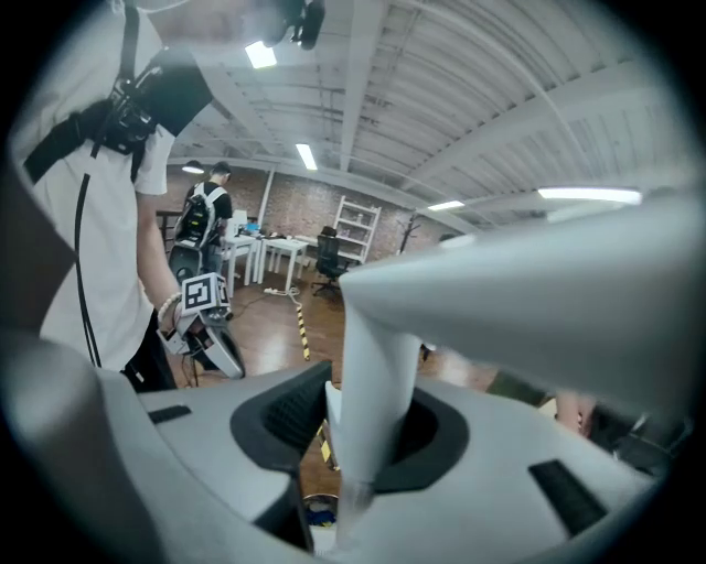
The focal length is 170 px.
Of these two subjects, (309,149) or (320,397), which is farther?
(309,149)

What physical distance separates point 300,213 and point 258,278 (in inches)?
102.90

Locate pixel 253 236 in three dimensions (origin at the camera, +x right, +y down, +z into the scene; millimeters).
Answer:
(-1652, -717, 2527)

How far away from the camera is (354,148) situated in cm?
309.2

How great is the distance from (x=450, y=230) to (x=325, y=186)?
13.534ft

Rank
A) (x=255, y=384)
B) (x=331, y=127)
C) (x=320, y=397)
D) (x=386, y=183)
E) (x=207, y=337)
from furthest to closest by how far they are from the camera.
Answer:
1. (x=386, y=183)
2. (x=331, y=127)
3. (x=207, y=337)
4. (x=320, y=397)
5. (x=255, y=384)

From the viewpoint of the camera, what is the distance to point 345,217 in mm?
4487

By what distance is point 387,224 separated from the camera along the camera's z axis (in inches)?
189.00

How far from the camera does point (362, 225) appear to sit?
4321 millimetres

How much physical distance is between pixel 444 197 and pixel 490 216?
1.359m

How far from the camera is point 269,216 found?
440.4 cm

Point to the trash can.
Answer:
(321,512)

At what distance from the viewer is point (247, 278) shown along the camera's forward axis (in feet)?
8.105

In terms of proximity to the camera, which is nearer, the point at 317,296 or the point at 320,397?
the point at 320,397

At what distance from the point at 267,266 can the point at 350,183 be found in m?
3.172

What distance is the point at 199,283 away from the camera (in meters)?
0.239

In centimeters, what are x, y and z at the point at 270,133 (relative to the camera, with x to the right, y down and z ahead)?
(-187.1, -337.9, 291.4)

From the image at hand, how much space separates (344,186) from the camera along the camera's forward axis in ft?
14.367

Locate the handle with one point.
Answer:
(370, 409)
